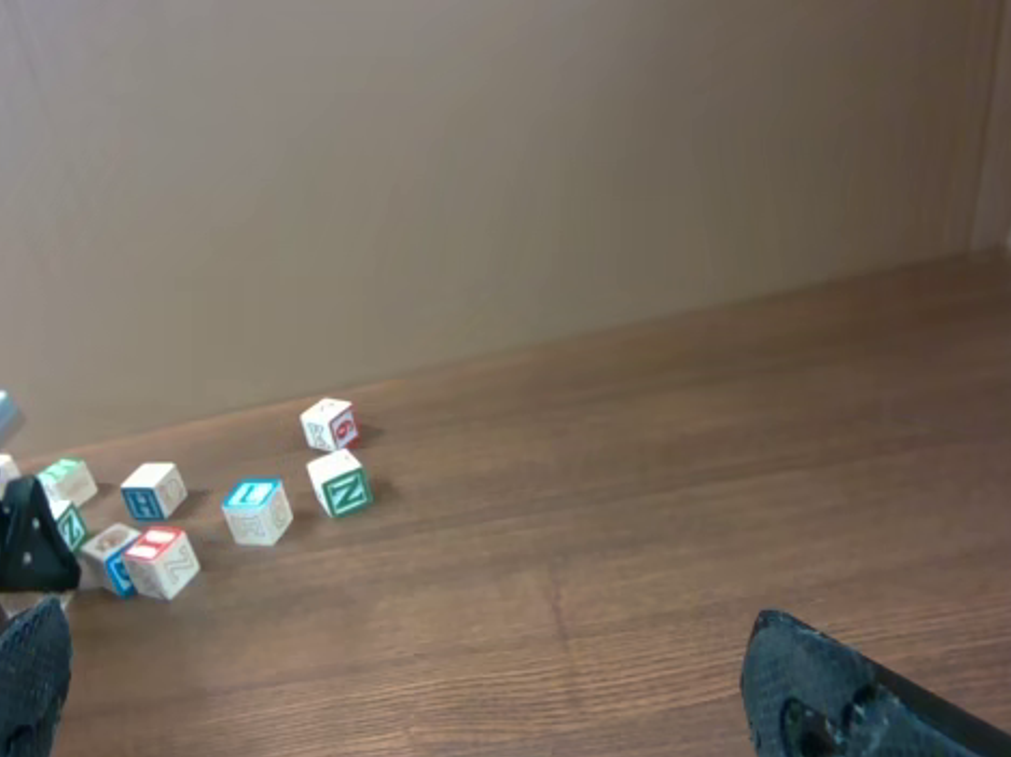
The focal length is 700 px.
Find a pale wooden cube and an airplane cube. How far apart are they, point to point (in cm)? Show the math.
Pale wooden cube: at (162, 561), depth: about 41.1 cm
Airplane cube: at (151, 488), depth: about 48.8 cm
Offset in the image plane: about 4.7 cm
Depth offset = 48.8 - 41.1 = 7.7 cm
Distance = sqrt(offset in the image plane^2 + depth offset^2) = sqrt(4.7^2 + 7.7^2) = 9.0 cm
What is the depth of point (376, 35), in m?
0.532
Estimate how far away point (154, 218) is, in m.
0.582
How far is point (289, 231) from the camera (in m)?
0.592
